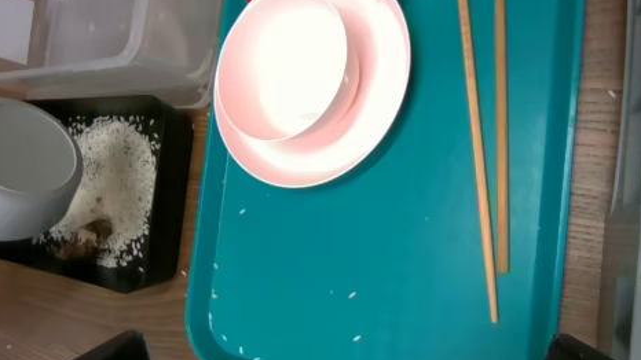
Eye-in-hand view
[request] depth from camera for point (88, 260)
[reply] I'd say 50.5 cm.
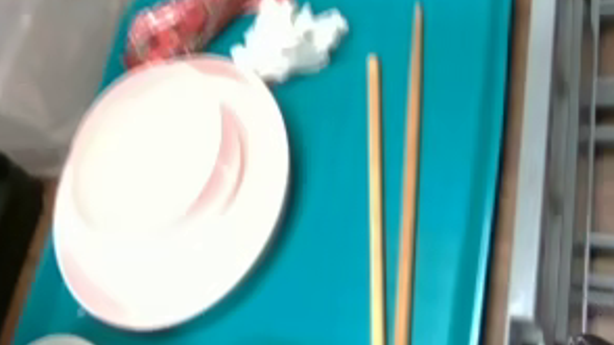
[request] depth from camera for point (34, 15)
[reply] I'd say 44.9 cm.
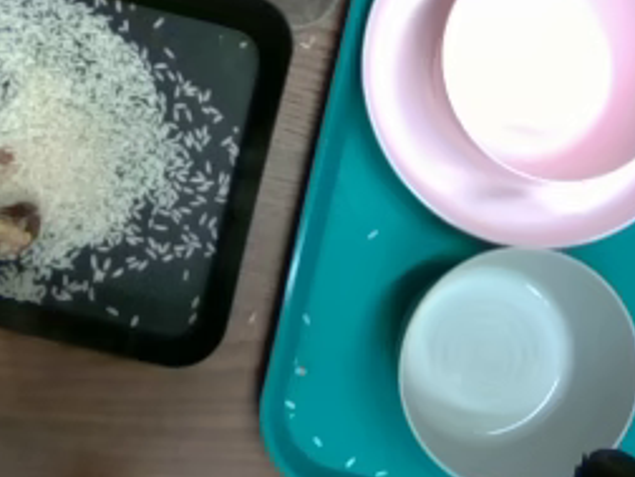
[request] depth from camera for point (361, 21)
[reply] I'd say 44.0 cm.
